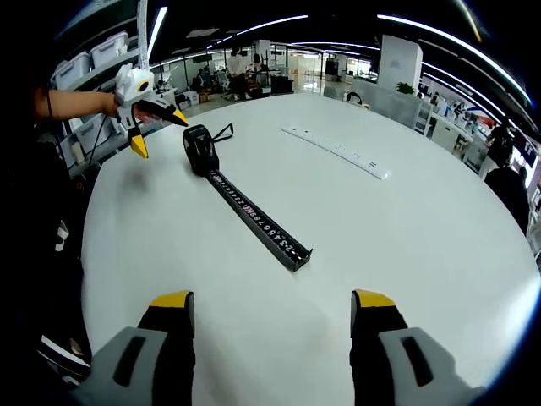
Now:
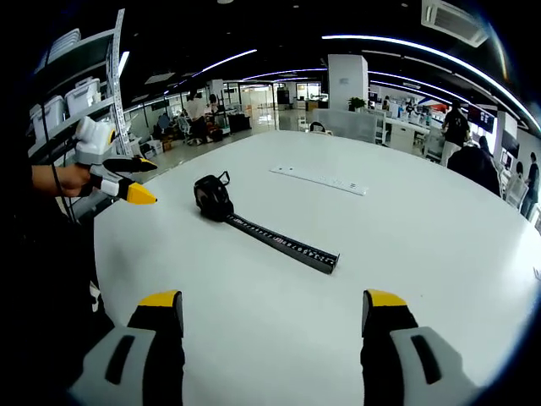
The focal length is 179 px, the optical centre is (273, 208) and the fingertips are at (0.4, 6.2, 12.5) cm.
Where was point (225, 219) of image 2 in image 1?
[206, 174]
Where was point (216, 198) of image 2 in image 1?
[198, 149]
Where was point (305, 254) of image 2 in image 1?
[270, 236]
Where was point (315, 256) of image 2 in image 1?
[282, 243]
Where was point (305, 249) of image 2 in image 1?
[274, 228]
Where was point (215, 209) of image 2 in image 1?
[196, 161]
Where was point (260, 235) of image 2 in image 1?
[232, 199]
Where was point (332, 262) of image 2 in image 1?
[299, 257]
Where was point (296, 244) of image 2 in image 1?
[265, 220]
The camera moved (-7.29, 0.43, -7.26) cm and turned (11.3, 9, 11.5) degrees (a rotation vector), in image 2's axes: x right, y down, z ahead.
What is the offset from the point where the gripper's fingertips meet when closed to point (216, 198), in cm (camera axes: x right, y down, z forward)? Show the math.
Match in image 1: (198, 149)
Lens distortion: too large to triangulate
Depth by eye: about 34.0 cm
Right of the camera: about -11.2 cm
Down from the camera: about -2.1 cm
Offset = (right, down, depth) - fingertips = (-11.2, -2.1, 34.0) - (0.4, 6.2, 12.5) = (-11.6, -8.3, 21.5) cm
Between the fingers? no
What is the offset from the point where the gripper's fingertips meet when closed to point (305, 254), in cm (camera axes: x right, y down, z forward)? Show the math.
Match in image 1: (270, 236)
Lens distortion: small
With the camera's turn undone = (270, 236) rotated by (-11.3, -9, -11.5) degrees = (251, 277)
Shift in x = 251 - 305 = -54 px
Pixels from centre = 251 - 273 = -22 px
Depth = (focal length * move right - pixels from centre * move ahead) / shift = (179 * (-7.29) - (-22) * (-7.26)) / (-54) = (-1304.91 - 159.72) / (-54) = -1464.63 / (-54) = 27.1 cm
Right of the camera: about 5.0 cm
Down from the camera: about 7.1 cm
Offset = (right, down, depth) - fingertips = (5.0, 7.1, 27.1) - (0.4, 6.2, 12.5) = (4.6, 0.9, 14.6) cm
Between the fingers? no
